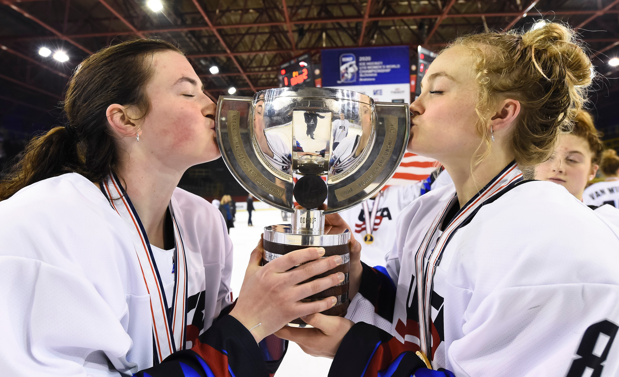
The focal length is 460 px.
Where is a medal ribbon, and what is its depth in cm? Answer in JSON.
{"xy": [442, 243], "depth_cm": 74.7}
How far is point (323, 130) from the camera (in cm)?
70.8
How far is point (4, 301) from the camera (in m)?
0.572
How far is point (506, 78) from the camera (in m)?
0.774
